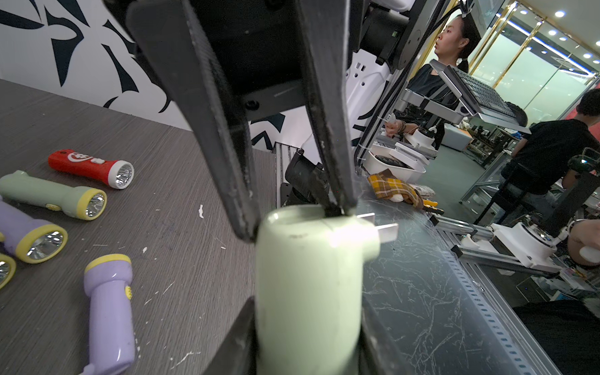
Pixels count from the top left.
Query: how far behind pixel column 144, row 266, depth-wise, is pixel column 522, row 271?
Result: approximately 13.4 inches
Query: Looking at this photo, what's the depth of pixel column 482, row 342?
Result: approximately 17.5 inches
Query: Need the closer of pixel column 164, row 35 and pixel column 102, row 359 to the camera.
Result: pixel column 164, row 35
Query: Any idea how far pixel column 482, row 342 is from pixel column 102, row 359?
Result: approximately 23.9 inches
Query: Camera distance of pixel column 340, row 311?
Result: approximately 2.5 inches
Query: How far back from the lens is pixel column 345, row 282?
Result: approximately 2.5 inches
